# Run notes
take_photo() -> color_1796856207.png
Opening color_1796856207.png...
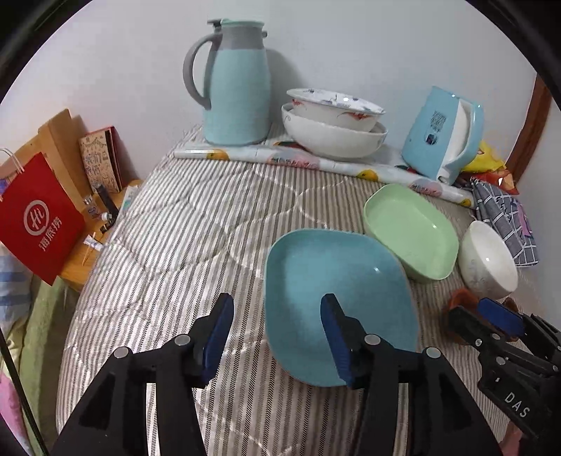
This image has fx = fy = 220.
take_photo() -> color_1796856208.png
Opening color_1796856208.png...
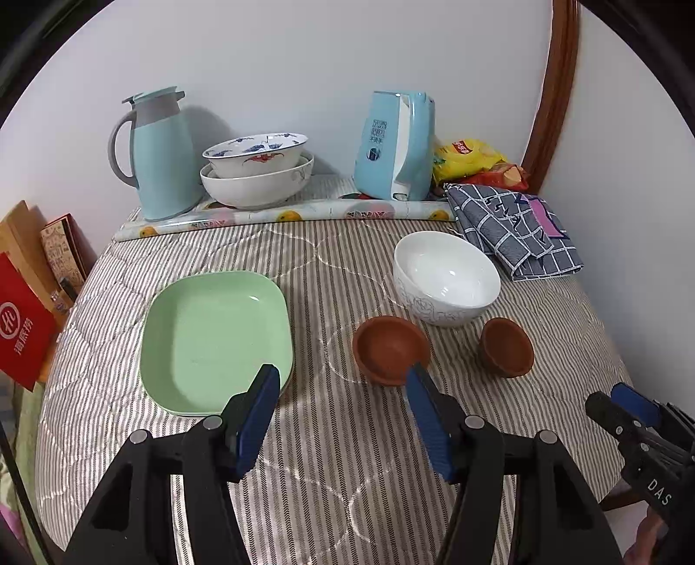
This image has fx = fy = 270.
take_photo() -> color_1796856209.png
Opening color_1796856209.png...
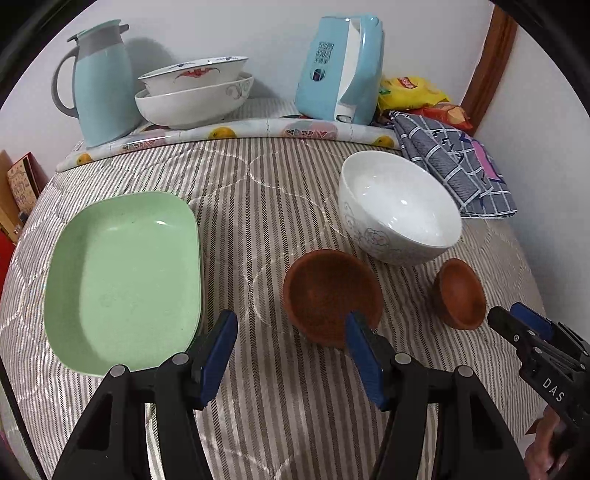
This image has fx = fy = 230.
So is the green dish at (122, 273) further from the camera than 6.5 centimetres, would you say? yes
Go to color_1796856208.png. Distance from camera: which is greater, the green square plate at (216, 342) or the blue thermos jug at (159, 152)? blue thermos jug
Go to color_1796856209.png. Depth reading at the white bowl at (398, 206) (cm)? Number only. 22.0
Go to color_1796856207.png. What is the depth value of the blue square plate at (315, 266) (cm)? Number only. 20.5
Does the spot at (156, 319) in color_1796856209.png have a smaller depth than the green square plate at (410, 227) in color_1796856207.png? yes
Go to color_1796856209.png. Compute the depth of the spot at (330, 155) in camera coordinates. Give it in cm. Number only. 28.6
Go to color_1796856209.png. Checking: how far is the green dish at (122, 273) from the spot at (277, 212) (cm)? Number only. 15.5
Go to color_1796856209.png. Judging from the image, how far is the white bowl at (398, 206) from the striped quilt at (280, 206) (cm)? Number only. 12.6
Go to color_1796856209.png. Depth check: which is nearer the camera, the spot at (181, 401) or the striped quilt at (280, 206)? spot at (181, 401)
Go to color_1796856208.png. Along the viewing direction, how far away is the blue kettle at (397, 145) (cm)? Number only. 36.1
